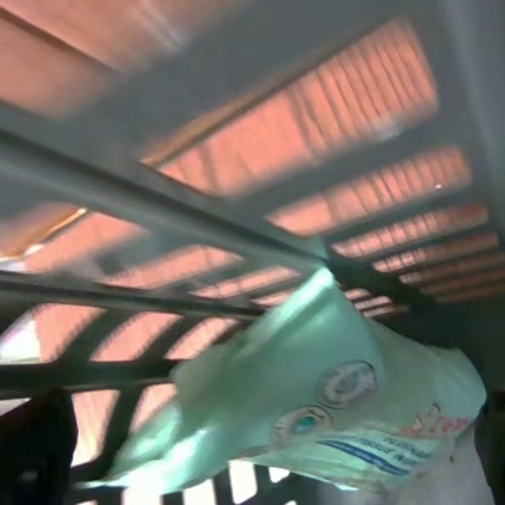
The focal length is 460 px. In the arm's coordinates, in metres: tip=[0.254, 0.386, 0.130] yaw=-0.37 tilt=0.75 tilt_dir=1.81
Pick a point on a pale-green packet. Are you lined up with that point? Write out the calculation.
Pale-green packet: pixel (340, 400)
Going straight down, the gripper lands at: (278, 411)
Offset right in the picture ≈ 0.011 m
Offset up in the picture ≈ 0.002 m
Picture right, in the arm's axes = (cos(yaw), sin(yaw)) = (cos(-0.37), sin(-0.37)) = (0.932, -0.362)
Picture up, in the arm's axes = (-sin(yaw), cos(yaw)) = (0.362, 0.932)
Move = offset right × picture right + offset up × picture up = 0.011 × (0.932, -0.362) + 0.002 × (0.362, 0.932) = (0.011, -0.002) m
Target = tip + move = (0.254, 0.386) + (0.011, -0.002) = (0.265, 0.384) m
Distance to move = √(0.011² + (-0.002)²) = 0.011 m
Lined up (within 0.02 m)? 0.011 < 0.02, so yes
